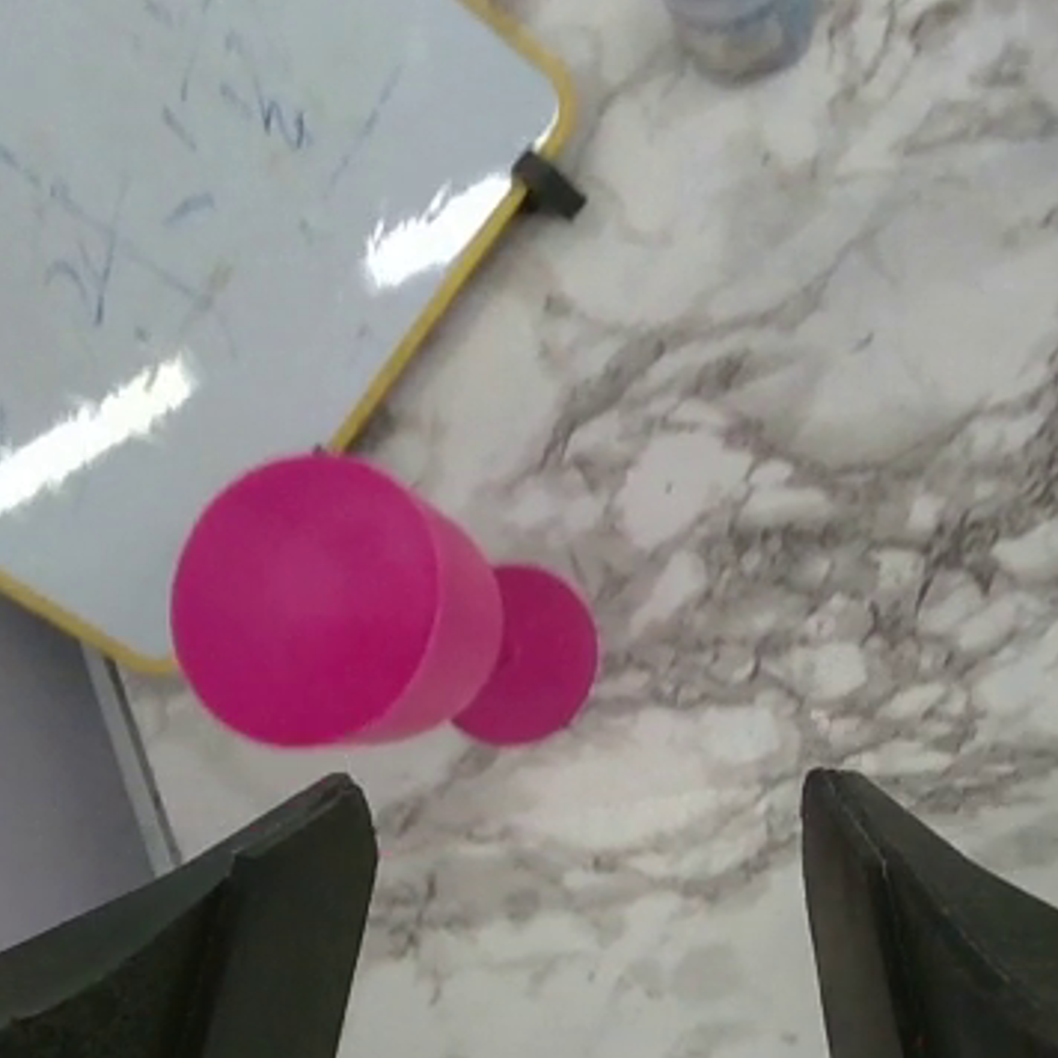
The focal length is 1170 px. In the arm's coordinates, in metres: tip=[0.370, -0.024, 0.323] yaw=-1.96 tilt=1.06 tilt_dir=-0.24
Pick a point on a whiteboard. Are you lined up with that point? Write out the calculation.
Whiteboard: at (150, 188)
Going straight down, the gripper lands at: (815, 828)
Offset right in the picture ≈ -0.235 m
Offset up in the picture ≈ 0.240 m
Picture right, in the arm's axes = (cos(yaw), sin(yaw)) = (cos(-1.96), sin(-1.96)) = (-0.379, -0.925)
Picture up, in the arm's axes = (-sin(yaw), cos(yaw)) = (0.925, -0.379)
Move = offset right * picture right + offset up * picture up = -0.235 * (-0.379, -0.925) + 0.240 * (0.925, -0.379) = (0.311, 0.126) m
Goal = tip + move = (0.370, -0.024) + (0.311, 0.126) = (0.681, 0.102) m
Distance to move = sqrt(0.311^2 + 0.126^2) = 0.336 m
Lined up (within 0.02 m)? 0.336 >= 0.02, so no
